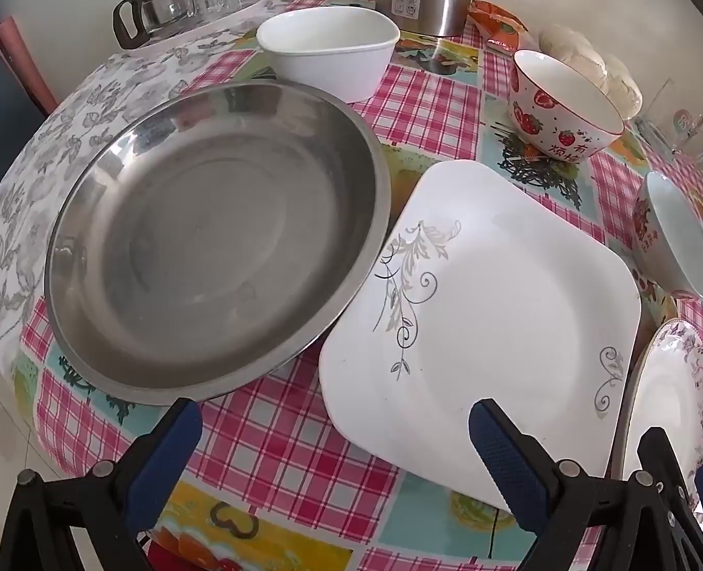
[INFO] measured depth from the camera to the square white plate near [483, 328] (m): 0.157
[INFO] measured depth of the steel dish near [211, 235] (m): 0.181
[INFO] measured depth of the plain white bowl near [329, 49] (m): 0.167
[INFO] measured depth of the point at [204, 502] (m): 0.121
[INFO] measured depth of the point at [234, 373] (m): 0.120
